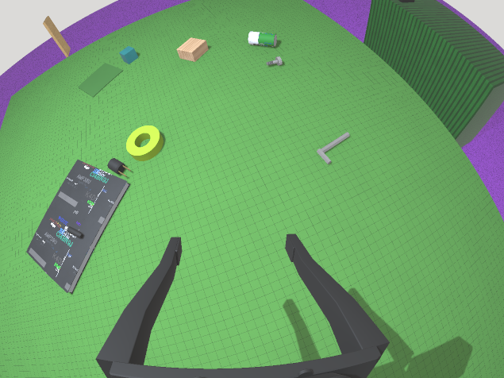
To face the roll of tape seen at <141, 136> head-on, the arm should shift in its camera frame up.
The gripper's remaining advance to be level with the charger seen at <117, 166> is 10.8 inches.
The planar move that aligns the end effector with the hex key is 6.8 inches right and 1.0 inches up.
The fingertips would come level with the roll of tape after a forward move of 12.8 inches.
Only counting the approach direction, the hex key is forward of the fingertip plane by 9.4 inches.
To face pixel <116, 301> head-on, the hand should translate 6.5 inches left and 7.4 inches down.
